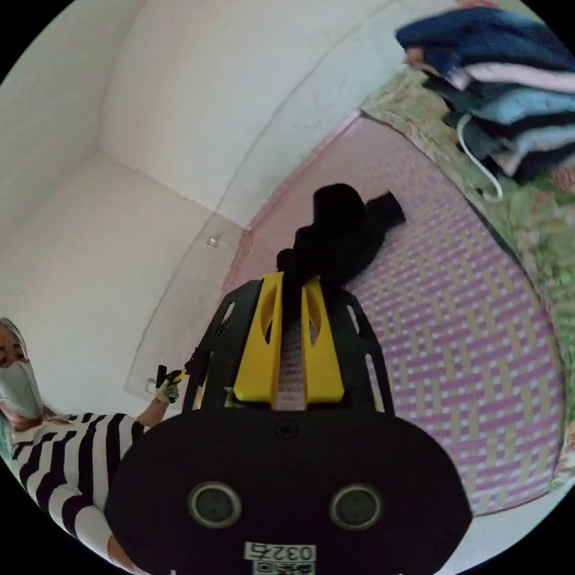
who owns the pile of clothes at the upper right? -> Can't tell from the photo who owns those clothes.
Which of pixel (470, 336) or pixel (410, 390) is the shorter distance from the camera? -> Pixel (470, 336).
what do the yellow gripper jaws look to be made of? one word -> Plastic
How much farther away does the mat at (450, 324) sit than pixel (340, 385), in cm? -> Approximately 16.7 cm.
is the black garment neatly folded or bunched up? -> It's bunched up.
